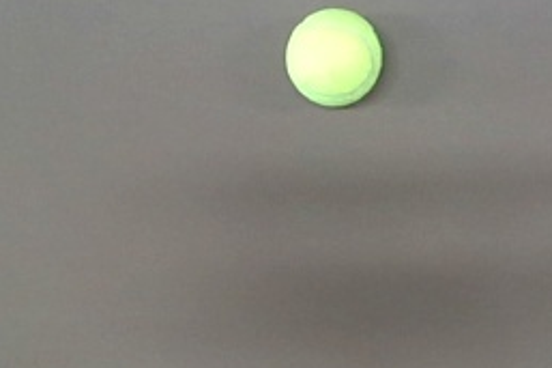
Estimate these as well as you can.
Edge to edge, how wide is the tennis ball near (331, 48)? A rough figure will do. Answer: around 6cm
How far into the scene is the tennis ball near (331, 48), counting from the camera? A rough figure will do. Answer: around 55cm
